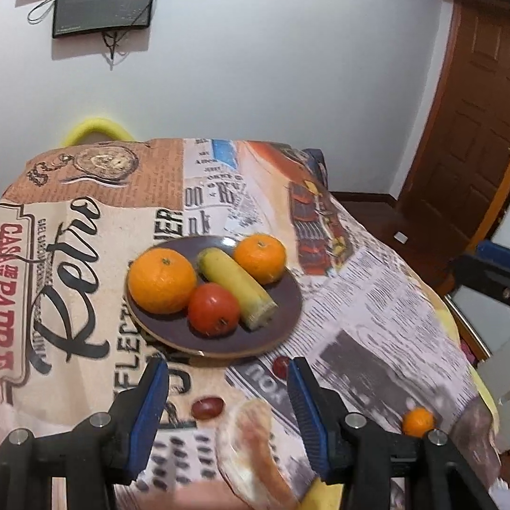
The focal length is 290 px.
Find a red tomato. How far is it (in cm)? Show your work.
Location: (214, 308)
Edge pixels: (190, 299), (237, 323)
Size in pixels = √((237 - 190)² + (323 - 299)²) = 53 px
True size ≈ 4.8 cm
Distance = focal length · true size / size in pixels = 290 · 4.8 / 53 = 26.3 cm
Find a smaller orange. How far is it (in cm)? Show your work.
Location: (258, 253)
Edge pixels: (244, 239), (282, 274)
Size in pixels = √((282 - 244)² + (274 - 239)²) = 52 px
True size ≈ 5.9 cm
Distance = focal length · true size / size in pixels = 290 · 5.9 / 52 = 32.9 cm
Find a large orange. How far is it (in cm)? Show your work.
Location: (162, 281)
Edge pixels: (130, 266), (190, 295)
Size in pixels = √((190 - 130)² + (295 - 266)²) = 67 px
True size ≈ 6.3 cm
Distance = focal length · true size / size in pixels = 290 · 6.3 / 67 = 27.3 cm
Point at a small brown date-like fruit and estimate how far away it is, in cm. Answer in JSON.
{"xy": [206, 409], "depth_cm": 22.0}
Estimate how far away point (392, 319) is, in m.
0.336
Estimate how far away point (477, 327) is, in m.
0.996
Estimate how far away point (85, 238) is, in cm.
34.8
